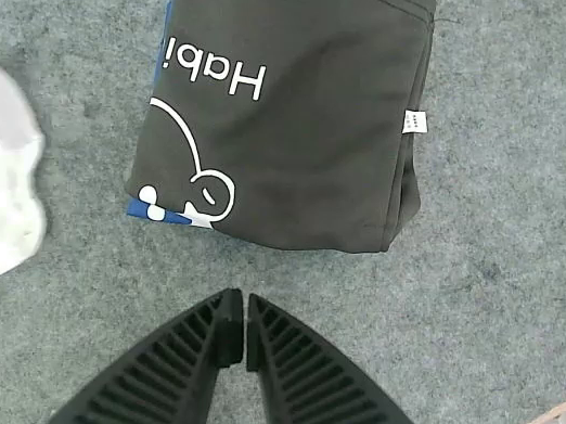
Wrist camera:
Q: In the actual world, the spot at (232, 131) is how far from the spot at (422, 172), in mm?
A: Approximately 135 mm
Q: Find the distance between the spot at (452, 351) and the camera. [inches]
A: Approximately 12.4 in
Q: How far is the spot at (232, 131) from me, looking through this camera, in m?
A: Approximately 0.265 m
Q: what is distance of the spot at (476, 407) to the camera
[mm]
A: Approximately 315 mm
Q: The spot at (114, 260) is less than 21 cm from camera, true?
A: Nope
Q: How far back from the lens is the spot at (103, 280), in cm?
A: Approximately 27.7 cm
